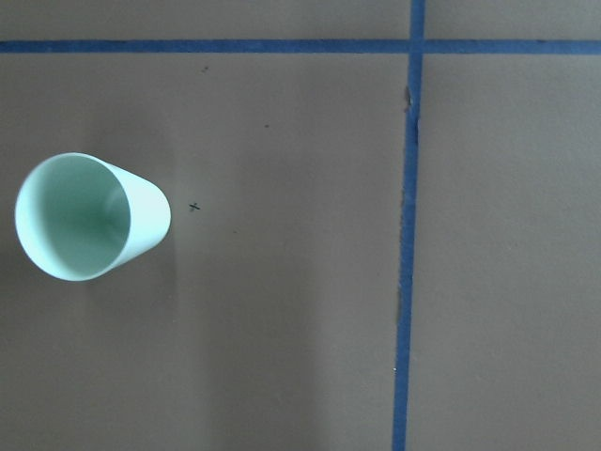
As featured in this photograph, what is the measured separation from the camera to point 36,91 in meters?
0.346

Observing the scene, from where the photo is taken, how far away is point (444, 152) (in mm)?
319

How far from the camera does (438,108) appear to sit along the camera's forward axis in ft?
1.042

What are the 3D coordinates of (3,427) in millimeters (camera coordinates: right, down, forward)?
(-250, 170, 361)

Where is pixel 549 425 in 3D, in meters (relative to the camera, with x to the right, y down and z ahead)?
(0.183, 0.149, 0.319)

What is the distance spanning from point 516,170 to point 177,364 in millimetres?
296

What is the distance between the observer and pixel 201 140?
33.5cm

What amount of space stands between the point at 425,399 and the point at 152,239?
9.23 inches

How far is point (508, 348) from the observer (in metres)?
0.320

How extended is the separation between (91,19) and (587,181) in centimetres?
39.3

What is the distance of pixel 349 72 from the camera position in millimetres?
323

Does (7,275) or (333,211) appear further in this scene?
(7,275)

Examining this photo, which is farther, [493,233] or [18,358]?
[18,358]

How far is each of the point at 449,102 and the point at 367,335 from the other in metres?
0.183

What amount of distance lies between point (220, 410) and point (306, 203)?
177 millimetres

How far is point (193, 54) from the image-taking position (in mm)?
333

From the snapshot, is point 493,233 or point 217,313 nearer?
point 493,233

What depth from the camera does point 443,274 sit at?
32.2 centimetres

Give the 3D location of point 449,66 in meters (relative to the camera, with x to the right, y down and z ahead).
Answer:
(0.107, -0.115, 0.316)

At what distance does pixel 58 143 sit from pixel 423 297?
0.309m

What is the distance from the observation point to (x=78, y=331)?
0.351 meters
